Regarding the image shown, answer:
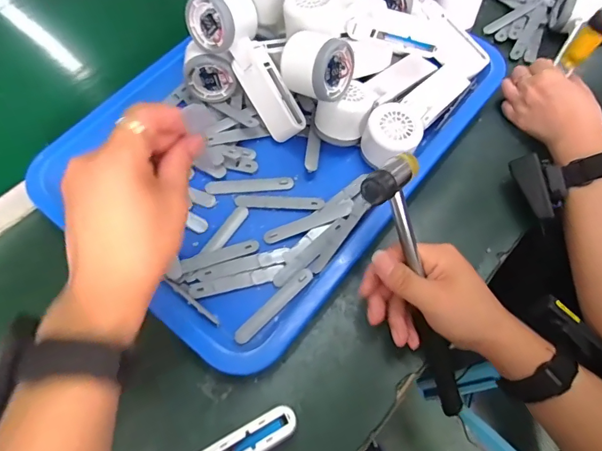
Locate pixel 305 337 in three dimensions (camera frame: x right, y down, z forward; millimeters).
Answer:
(4, 107, 408)

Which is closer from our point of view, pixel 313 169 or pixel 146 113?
pixel 146 113

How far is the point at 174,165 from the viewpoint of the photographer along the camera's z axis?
0.30 m

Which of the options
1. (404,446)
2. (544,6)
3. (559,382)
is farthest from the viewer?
(404,446)

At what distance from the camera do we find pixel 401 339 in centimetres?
35.7

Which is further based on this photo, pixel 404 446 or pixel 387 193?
pixel 404 446

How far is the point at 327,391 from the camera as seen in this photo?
0.39 metres

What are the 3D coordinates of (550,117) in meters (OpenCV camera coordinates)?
(0.263, -0.114, 0.436)

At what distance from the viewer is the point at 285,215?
1.488 ft

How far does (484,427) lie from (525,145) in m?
0.71

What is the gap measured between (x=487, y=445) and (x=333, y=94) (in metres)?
0.93

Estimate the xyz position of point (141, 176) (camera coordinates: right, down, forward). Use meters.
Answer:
(-0.097, -0.030, 0.266)

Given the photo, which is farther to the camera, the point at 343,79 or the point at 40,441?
the point at 343,79

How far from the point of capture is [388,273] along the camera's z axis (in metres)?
0.34

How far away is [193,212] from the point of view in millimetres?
461

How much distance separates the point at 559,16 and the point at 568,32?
3.1 centimetres

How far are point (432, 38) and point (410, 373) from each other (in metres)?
0.39

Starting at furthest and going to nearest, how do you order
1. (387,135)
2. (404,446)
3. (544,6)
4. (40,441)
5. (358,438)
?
1. (404,446)
2. (544,6)
3. (387,135)
4. (358,438)
5. (40,441)

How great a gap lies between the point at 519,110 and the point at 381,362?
12.67 inches

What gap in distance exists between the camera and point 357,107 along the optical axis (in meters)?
0.44

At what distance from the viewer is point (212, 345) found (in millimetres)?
374

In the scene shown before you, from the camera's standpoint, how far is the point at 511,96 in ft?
1.58

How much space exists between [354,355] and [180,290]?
0.18m
